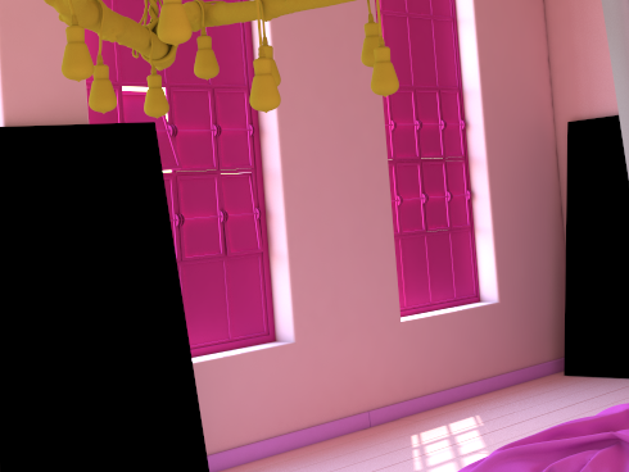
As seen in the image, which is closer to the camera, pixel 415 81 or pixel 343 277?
pixel 343 277

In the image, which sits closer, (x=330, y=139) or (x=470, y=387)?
(x=330, y=139)

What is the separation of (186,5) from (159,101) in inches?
16.1

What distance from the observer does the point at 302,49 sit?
8008mm

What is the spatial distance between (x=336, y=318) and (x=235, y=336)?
0.79 metres

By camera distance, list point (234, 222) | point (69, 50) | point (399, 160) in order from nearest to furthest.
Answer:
point (69, 50) → point (234, 222) → point (399, 160)

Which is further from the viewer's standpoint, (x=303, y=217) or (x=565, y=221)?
(x=565, y=221)

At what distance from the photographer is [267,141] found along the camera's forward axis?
7.92 meters

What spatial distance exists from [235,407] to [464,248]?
9.44 ft

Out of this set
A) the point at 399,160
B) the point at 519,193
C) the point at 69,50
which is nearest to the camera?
the point at 69,50

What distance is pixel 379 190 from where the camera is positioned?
851 centimetres

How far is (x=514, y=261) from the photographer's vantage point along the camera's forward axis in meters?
9.64

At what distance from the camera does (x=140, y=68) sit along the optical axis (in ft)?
24.0

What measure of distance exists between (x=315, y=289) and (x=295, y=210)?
0.57m

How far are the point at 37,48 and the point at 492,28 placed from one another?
14.3 feet

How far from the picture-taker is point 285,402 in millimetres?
7785

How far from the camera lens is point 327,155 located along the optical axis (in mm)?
8151

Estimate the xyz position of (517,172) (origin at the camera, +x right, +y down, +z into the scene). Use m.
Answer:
(1.76, -0.55, 9.73)

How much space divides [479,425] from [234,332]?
184 cm

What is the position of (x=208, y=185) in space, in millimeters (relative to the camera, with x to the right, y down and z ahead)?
(-707, -342, 7667)

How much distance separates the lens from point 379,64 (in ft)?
13.2

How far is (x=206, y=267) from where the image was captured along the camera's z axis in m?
7.64

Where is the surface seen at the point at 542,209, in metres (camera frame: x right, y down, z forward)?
(2.01, -0.23, 9.96)
